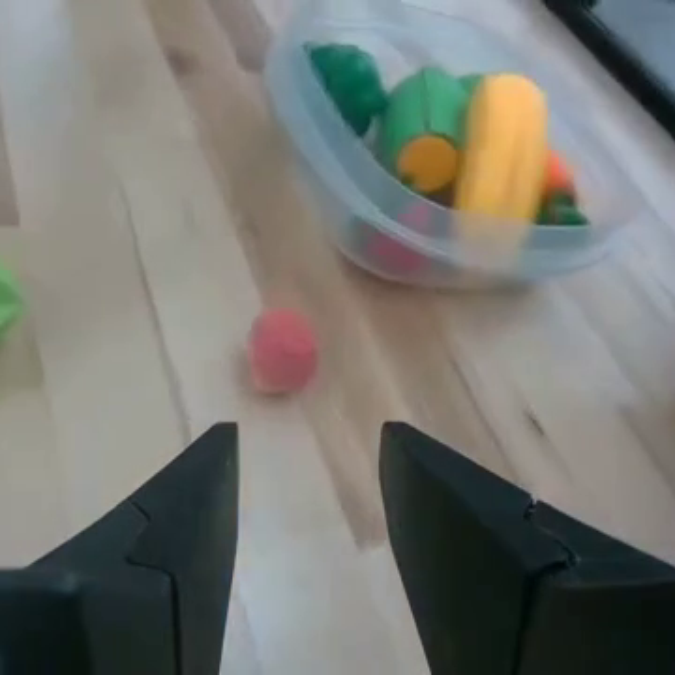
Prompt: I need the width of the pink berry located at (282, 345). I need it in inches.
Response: It's about 0.9 in across.

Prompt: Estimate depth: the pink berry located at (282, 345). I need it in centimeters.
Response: 20.8 cm, roughly.

